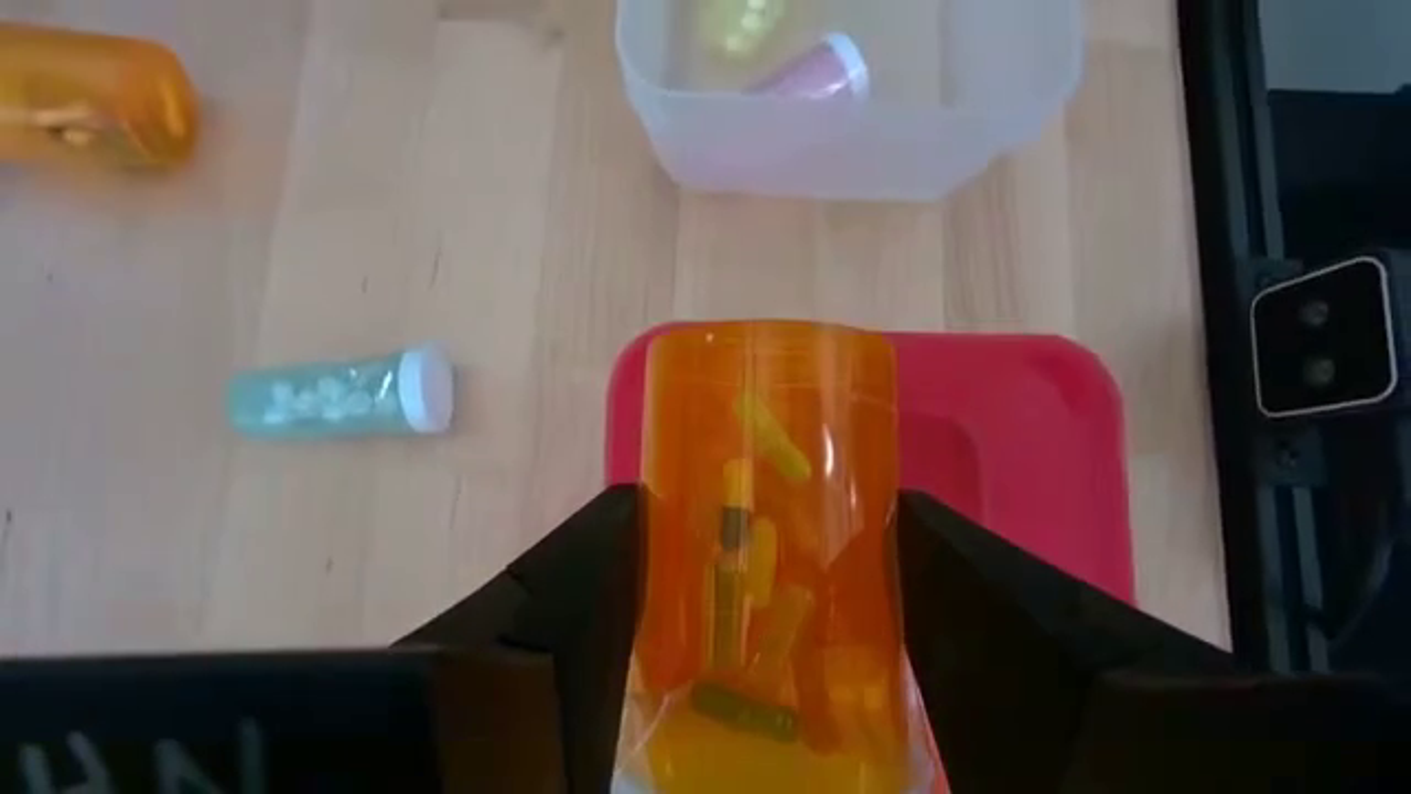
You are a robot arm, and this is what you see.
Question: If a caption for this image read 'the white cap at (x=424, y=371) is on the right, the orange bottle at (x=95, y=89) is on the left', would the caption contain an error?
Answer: no

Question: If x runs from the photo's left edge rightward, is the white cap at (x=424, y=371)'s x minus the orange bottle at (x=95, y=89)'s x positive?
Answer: yes

